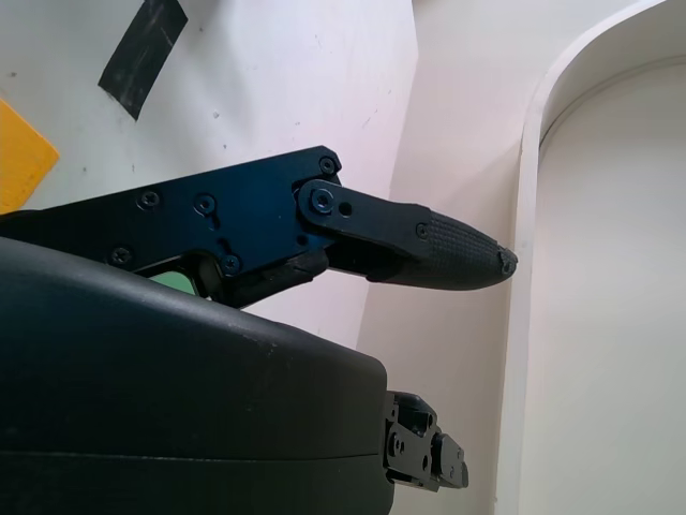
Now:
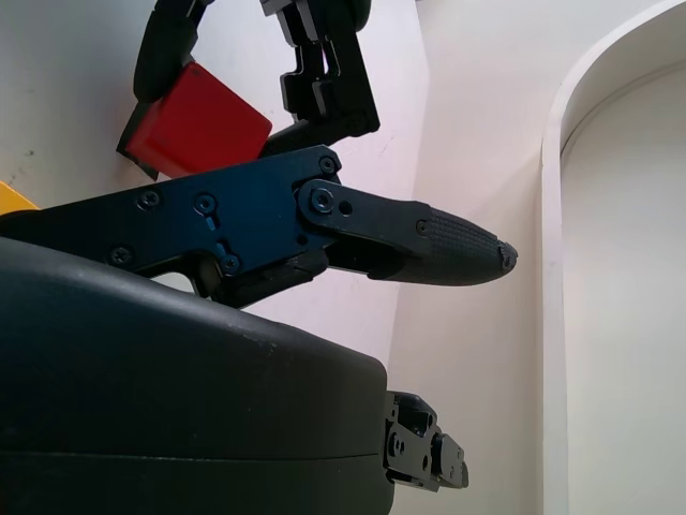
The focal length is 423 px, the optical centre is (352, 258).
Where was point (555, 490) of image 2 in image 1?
[508, 463]
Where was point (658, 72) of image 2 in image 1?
[641, 68]
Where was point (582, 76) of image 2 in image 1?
[567, 66]
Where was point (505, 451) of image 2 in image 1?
[465, 426]
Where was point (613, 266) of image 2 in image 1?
[582, 255]
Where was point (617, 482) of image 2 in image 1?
[568, 458]
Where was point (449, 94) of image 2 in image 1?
[437, 76]
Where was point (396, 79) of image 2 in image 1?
[384, 55]
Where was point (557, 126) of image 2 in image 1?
[539, 113]
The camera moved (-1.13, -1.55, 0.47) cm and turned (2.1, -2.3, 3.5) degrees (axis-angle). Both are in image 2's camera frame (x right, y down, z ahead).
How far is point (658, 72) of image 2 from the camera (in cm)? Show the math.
In image 1: (641, 68)
Lens distortion: small
Corrected for the turn = (641, 68) rotated by (-2.1, 2.3, -3.5) degrees = (650, 63)
Disparity in y = 63 - 72 = -9 px, too small to triangulate
Estimated depth ≈ 63.6 cm
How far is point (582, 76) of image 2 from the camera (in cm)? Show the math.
In image 1: (567, 66)
Lens distortion: small
Corrected for the turn = (567, 66) rotated by (-2.1, 2.3, -3.5) degrees = (573, 67)
Disparity in x = 573 - 582 = -9 px, too small to triangulate
Estimated depth ≈ 59.4 cm
